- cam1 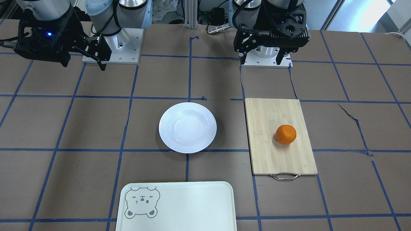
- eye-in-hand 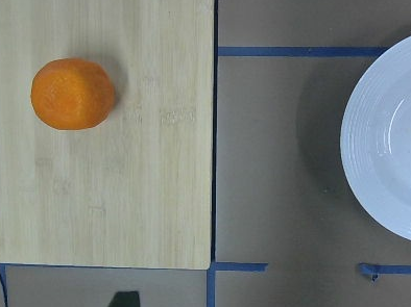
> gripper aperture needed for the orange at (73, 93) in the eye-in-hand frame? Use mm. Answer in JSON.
{"value_mm": 80}
